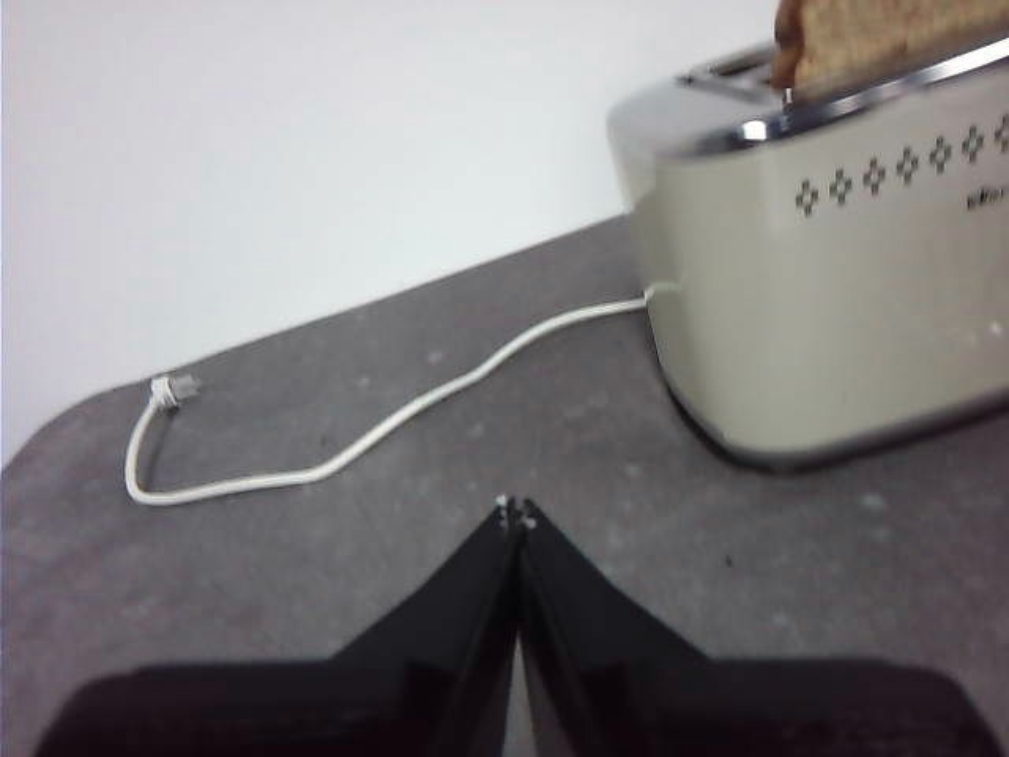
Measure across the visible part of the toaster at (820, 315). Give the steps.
Physical size ≈ 16.6 cm
Endpoints: (808, 88), (828, 457)
Size in the image = √((828 − 808)² + (457 − 88)²) = 370 px
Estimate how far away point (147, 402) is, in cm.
71.7
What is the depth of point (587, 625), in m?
0.09
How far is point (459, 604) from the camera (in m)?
0.09
